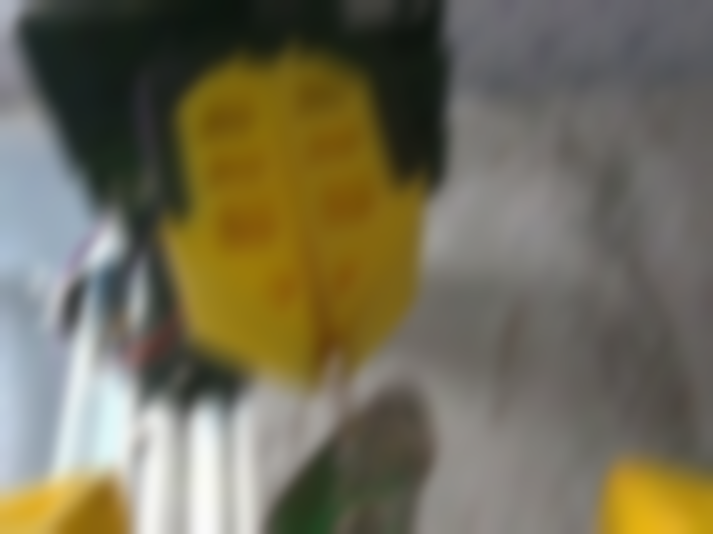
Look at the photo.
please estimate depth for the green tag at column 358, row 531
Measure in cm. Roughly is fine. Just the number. 13
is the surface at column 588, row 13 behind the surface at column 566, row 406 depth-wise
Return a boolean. True
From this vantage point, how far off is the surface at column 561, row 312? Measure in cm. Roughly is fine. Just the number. 55
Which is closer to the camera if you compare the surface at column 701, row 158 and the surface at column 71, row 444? surface at column 71, row 444
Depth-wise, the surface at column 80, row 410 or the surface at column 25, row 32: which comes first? surface at column 25, row 32
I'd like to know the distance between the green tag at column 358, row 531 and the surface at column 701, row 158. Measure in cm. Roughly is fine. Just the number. 69
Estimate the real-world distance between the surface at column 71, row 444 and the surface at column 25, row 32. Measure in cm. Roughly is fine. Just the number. 38
